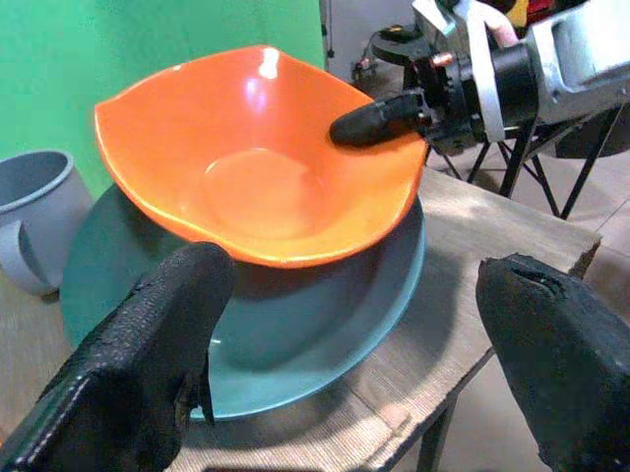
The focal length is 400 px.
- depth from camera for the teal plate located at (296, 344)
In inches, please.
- 9.7 inches
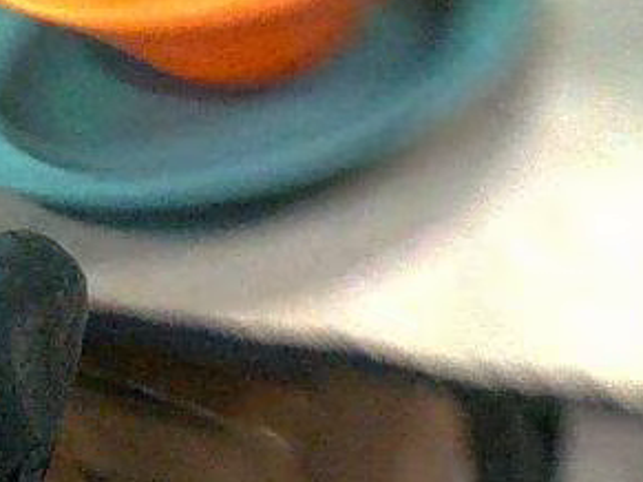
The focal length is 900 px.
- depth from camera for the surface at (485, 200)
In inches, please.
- 11.1 inches
